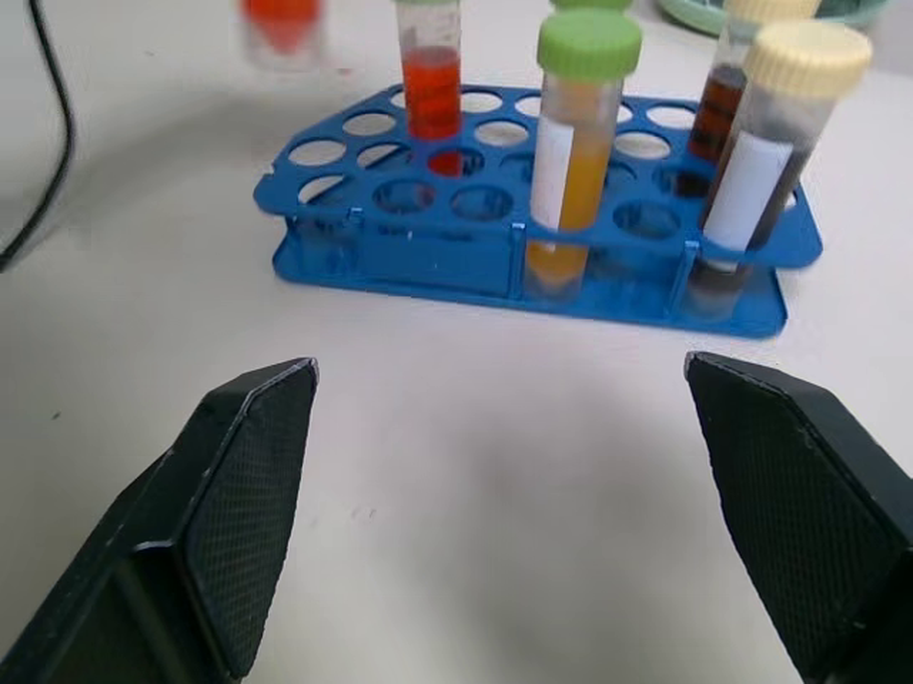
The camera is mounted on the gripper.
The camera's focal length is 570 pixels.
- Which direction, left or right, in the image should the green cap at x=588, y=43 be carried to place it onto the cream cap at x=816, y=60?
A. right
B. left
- A. right
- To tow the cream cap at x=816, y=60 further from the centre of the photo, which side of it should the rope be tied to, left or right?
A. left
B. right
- B. right
